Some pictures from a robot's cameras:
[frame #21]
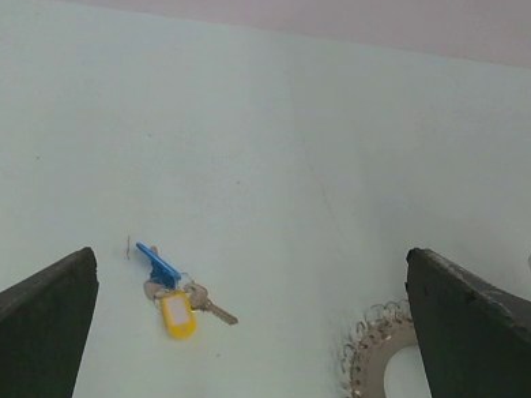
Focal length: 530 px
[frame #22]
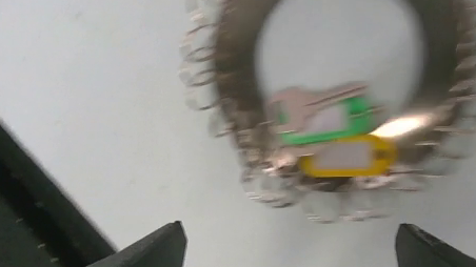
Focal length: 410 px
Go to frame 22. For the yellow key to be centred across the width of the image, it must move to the left.
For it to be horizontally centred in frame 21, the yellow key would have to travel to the right.
